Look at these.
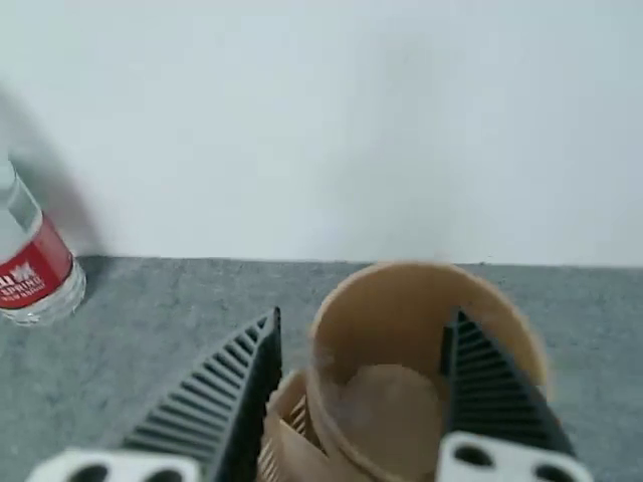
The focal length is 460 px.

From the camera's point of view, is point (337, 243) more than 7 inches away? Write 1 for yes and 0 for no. 1
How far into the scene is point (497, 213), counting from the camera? approximately 12.8 inches
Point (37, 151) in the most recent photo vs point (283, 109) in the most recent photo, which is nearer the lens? point (283, 109) in the most recent photo
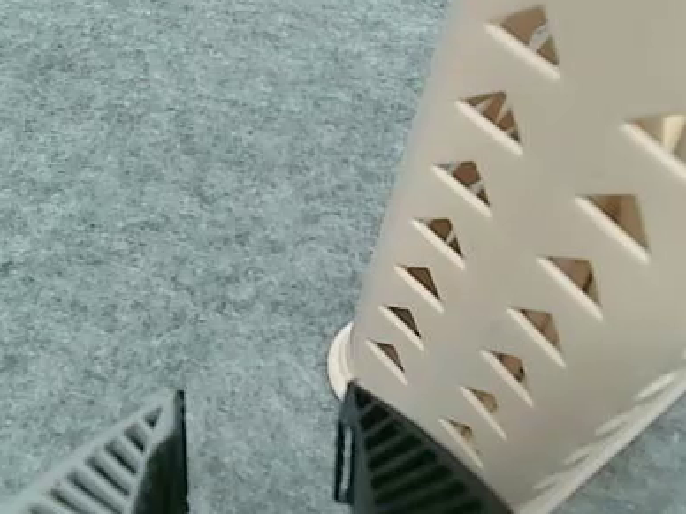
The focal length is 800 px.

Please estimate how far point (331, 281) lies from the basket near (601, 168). approximately 4.6 inches
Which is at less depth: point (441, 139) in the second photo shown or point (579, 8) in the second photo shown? point (579, 8) in the second photo shown
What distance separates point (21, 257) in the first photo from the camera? approximately 11.5 inches
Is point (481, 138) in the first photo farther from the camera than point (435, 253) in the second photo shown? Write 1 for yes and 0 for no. 1
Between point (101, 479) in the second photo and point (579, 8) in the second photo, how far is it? approximately 3.3 inches
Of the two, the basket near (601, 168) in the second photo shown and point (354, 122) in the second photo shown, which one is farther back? point (354, 122) in the second photo shown
